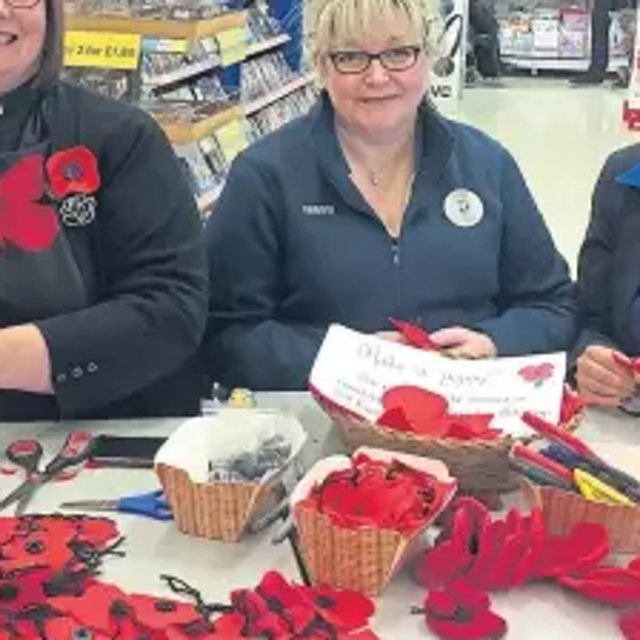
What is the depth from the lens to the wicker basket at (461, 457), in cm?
177.0
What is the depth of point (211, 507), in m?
1.670
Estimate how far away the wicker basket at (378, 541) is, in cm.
152.4
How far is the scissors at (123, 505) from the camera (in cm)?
177.2
